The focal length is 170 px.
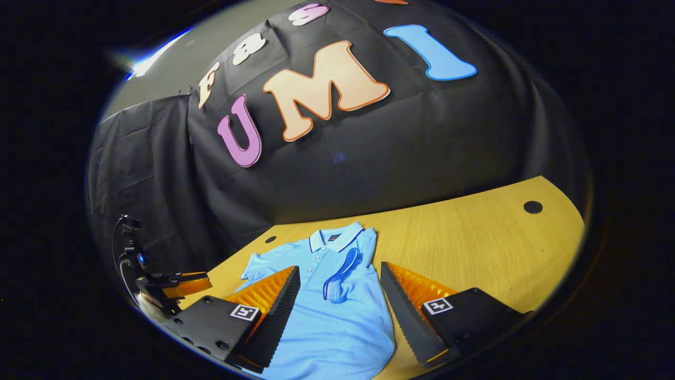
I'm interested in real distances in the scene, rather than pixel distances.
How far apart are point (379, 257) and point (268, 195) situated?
21.44 inches

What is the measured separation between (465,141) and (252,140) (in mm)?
713

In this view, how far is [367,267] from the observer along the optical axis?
29.2cm

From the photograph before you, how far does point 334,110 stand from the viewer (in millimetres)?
437

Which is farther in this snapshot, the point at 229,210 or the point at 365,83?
the point at 229,210

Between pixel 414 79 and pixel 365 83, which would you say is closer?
pixel 414 79

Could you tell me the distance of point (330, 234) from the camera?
51.0cm

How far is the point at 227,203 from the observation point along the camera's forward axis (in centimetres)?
81.0

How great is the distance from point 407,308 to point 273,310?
3.03 inches

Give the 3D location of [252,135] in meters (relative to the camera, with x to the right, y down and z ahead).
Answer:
(-0.327, -0.260, 0.556)

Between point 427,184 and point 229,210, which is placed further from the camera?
point 229,210

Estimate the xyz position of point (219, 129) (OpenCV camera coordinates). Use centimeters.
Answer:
(-57.0, -36.5, 61.1)

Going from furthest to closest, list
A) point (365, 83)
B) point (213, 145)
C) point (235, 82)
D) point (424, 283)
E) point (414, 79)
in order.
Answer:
point (213, 145), point (235, 82), point (365, 83), point (414, 79), point (424, 283)

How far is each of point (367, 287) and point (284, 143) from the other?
1.756 ft

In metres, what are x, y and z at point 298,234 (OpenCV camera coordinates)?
(-0.143, 0.163, 0.602)

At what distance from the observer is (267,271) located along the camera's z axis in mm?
393

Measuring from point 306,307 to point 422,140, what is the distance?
0.500m

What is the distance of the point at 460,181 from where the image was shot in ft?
1.252

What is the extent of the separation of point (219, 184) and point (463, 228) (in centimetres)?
106.2

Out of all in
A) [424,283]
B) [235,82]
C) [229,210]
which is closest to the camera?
[424,283]

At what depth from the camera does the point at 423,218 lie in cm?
38.6

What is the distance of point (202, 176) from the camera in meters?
0.814

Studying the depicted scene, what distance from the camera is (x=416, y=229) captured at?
0.359 m
